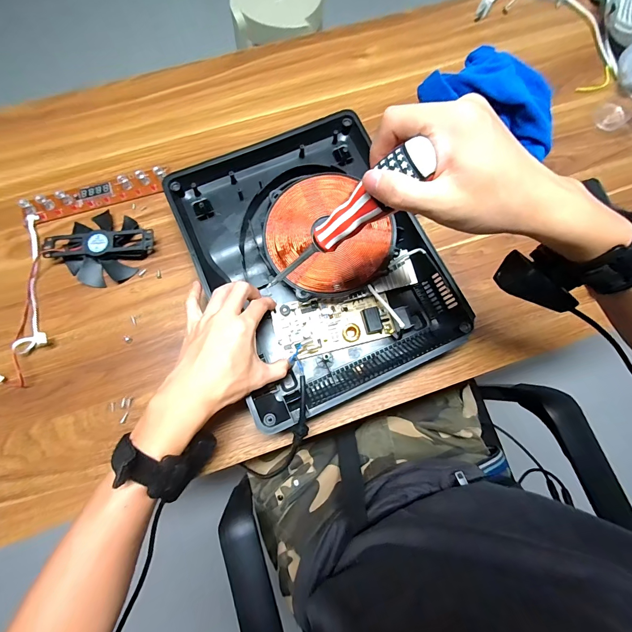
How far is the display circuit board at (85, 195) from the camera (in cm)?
46.2
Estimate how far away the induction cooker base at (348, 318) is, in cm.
41.7
